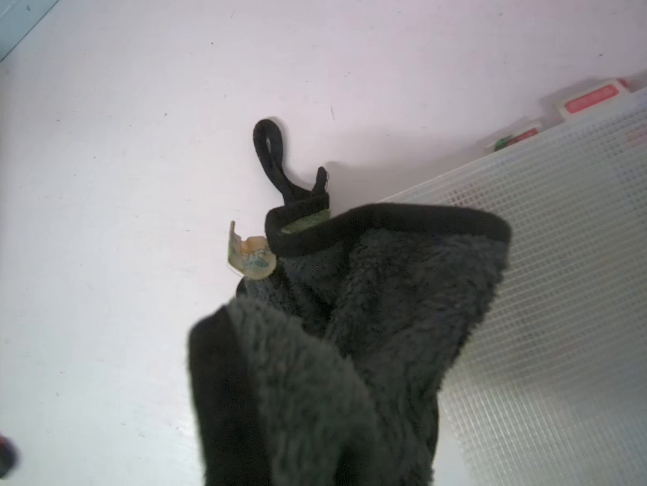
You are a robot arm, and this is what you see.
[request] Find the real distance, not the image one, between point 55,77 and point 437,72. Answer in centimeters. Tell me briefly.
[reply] Point 437,72 lies at a distance from point 55,77 of about 28.9 cm.
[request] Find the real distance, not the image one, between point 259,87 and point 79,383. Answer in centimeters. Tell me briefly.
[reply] Point 79,383 lies at a distance from point 259,87 of about 22.7 cm.
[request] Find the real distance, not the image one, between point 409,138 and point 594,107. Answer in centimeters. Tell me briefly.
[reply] Point 594,107 lies at a distance from point 409,138 of about 10.4 cm.
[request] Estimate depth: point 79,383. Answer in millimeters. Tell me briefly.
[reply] The range from the camera to point 79,383 is 172 mm.
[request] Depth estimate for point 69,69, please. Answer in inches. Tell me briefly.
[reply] From the viewpoint of this photo, point 69,69 is 7.9 in away.
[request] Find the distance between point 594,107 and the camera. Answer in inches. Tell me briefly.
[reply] The camera sees point 594,107 at a depth of 6.8 in.
